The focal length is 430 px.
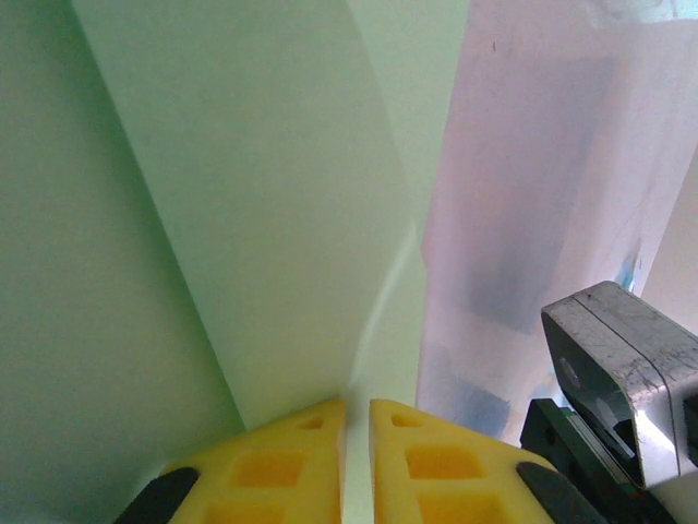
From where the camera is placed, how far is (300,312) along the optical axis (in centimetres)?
8.2

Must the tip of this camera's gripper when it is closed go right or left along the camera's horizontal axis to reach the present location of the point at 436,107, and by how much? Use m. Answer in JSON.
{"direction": "right", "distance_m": 0.018}

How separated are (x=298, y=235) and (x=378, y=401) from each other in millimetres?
38

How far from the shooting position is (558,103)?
5.81 inches

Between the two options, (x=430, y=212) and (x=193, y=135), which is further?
(x=430, y=212)

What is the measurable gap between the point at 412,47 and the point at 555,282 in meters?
0.169

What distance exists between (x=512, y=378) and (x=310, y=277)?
166 millimetres

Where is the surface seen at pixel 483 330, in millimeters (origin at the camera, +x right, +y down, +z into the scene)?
(50, 26, 161)

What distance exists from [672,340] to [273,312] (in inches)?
3.96

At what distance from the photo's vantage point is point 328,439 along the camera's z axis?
0.237 feet

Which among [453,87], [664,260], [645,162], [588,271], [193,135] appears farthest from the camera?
[664,260]

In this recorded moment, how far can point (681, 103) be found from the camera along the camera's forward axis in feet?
1.052

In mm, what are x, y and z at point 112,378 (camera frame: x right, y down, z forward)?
(-33, 16, 60)

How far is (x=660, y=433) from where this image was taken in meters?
0.104

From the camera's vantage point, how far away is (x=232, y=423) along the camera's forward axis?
0.079 m

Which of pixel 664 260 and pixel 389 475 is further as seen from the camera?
pixel 664 260

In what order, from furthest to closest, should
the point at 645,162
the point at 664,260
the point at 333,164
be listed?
the point at 664,260
the point at 645,162
the point at 333,164

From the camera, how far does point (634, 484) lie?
0.144 meters

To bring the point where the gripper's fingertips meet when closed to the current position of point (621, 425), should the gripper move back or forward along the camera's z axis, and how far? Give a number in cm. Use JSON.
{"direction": "forward", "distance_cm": 2.7}

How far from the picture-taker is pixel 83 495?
62 mm

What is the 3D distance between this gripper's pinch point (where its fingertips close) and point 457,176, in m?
0.066

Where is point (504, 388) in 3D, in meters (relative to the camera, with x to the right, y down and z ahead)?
(0.075, 0.061, 0.206)

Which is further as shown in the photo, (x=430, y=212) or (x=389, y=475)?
(x=430, y=212)

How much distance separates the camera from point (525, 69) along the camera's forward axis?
0.400ft

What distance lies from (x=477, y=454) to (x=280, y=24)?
0.236ft

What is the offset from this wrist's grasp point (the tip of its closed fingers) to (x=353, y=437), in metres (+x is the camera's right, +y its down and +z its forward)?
(0.000, 0.010, 0.016)

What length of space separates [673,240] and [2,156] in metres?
0.660
